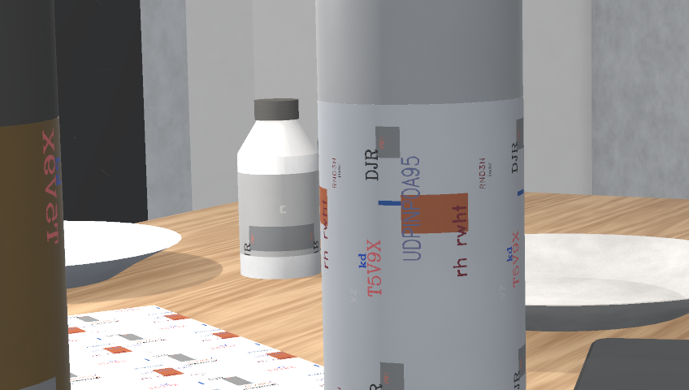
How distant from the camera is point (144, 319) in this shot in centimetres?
98.6

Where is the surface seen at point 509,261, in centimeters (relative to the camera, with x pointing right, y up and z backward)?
(5.9, -2.4, -60.3)

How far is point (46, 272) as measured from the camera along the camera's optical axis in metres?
0.475

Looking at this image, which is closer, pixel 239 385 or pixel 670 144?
pixel 239 385

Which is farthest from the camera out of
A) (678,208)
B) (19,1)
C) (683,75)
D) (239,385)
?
(683,75)

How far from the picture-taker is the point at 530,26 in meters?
4.816

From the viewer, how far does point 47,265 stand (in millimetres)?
475

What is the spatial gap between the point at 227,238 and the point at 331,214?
2.323 feet

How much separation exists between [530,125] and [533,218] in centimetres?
349.6

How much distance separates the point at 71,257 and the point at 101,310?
0.628 feet

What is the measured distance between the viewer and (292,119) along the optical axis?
44.15 inches

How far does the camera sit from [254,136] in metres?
1.119

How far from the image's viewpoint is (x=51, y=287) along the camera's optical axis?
18.81 inches

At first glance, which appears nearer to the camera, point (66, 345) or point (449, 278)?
point (66, 345)

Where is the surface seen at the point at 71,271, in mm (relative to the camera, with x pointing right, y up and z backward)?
(-174, -49, -1063)

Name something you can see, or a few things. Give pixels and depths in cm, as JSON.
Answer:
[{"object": "bottle", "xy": [279, 195], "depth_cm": 111.0}]

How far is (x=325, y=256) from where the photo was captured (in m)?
0.614
